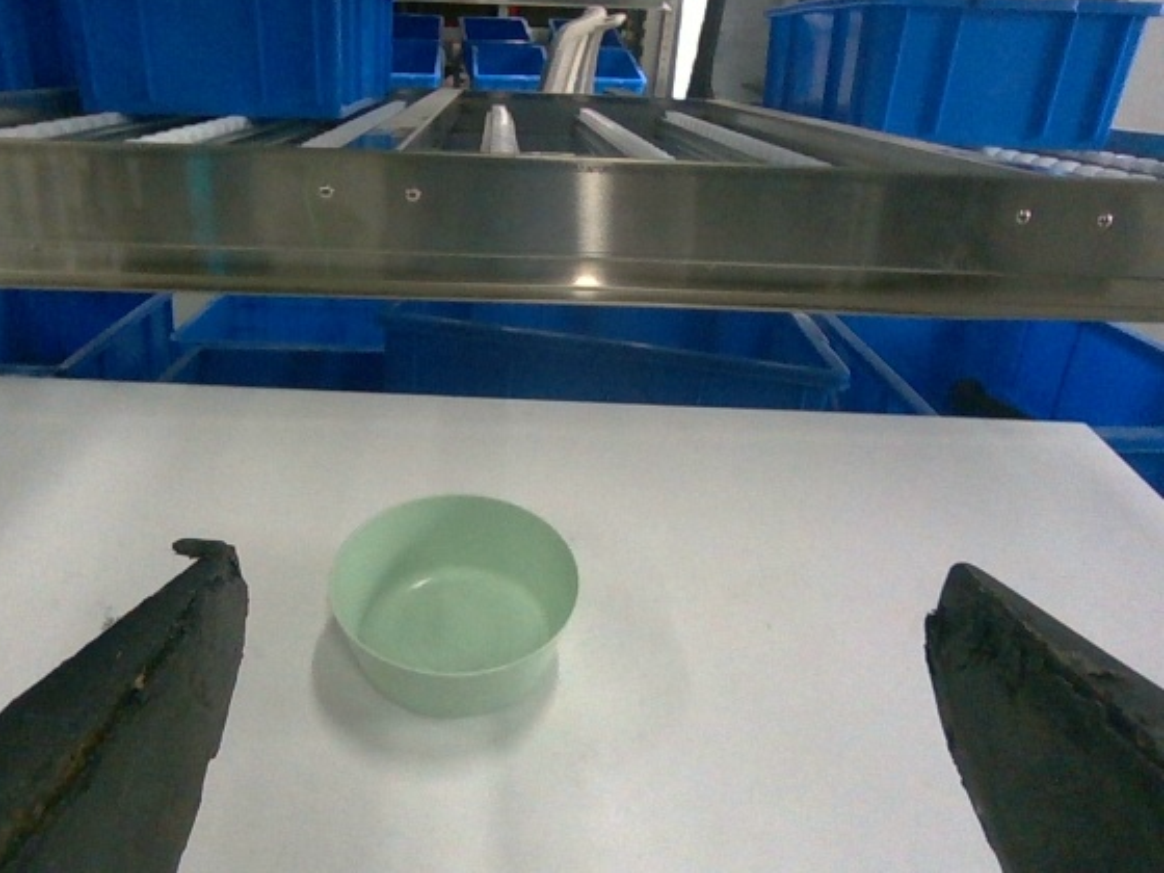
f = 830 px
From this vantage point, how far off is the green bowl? Estimated at 0.447 m.
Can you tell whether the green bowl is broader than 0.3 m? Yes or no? No.
